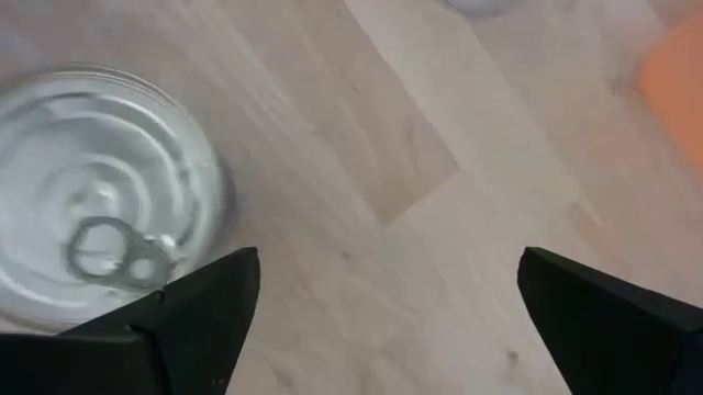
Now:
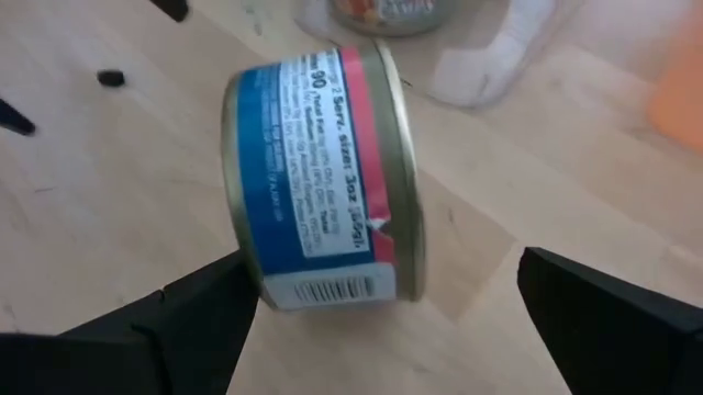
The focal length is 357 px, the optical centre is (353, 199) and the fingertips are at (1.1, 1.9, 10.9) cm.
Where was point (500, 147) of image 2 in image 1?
[481, 69]
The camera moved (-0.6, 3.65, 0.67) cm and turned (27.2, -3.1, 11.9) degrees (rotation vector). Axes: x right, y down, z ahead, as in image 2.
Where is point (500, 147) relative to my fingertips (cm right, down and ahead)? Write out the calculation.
In image 1: (481, 69)
Lens distortion: small
Without the rotation = (481, 69) rotated by (-27.2, 3.1, -11.9) degrees = (483, 218)
Disparity in y = 218 - 147 = 71 px
Pixels from centre = 218 - 199 = 19 px
Depth = (focal length × move down - pixels from centre × move ahead) / disparity = (357 × 3.65 - 19 × 0.67) / 71 = (1303.05 - 12.73) / 71 = 1290.32 / 71 = 18.2 cm
Right of the camera = (x - centre x) × depth / focal length = (500 - 353) × 18.2 / 357 = 7.5 cm
Down from the camera = (y - centre y) × depth / focal length = (147 - 199) × 18.2 / 357 = -2.7 cm
Offset = (right, down, depth) - fingertips = (7.5, -2.7, 18.2) - (1.1, 1.9, 10.9) = (6.4, -4.6, 7.3) cm
Between the fingers? no
